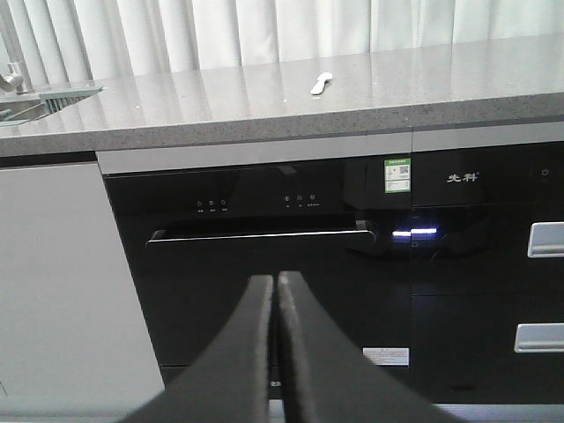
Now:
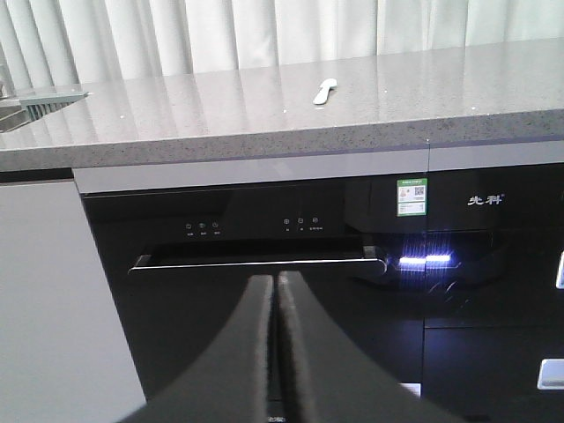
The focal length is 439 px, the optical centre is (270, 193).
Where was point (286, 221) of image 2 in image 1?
[287, 198]
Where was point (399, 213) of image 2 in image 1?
[387, 190]
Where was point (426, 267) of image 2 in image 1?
[413, 239]
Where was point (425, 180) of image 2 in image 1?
[409, 160]
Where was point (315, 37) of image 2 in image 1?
[313, 36]
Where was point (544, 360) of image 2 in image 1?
[519, 325]
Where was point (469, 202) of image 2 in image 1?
[448, 179]
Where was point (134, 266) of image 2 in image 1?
[150, 239]
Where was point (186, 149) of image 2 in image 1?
[198, 133]
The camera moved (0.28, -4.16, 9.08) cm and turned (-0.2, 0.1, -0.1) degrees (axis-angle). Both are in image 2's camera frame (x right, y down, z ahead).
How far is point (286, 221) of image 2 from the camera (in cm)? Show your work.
Match in image 1: (287, 198)
Lens distortion: small
With the camera's turn undone = (287, 198) rotated by (0.2, -0.1, 0.1) degrees = (286, 196)
Disparity in y = 196 - 221 = -25 px
Pixels from centre = 196 - 193 = 3 px
Depth = (focal length * move down - pixels from centre * move ahead) / disparity = (439 * (-4.16) - 3 * 9.08) / (-25) = (-1826.24 - 27.24) / (-25) = -1853.48 / (-25) = 74.1 cm
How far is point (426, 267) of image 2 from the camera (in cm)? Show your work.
Match in image 1: (413, 239)
Lens distortion: small
With the camera's turn undone = (413, 239) rotated by (0.2, -0.1, 0.1) degrees = (412, 238)
Disparity in y = 238 - 267 = -29 px
Pixels from centre = 238 - 193 = 45 px
Depth = (focal length * move down - pixels from centre * move ahead) / disparity = (439 * (-4.16) - 45 * 9.08) / (-29) = (-1826.24 - 408.6) / (-29) = -2234.84 / (-29) = 77.1 cm
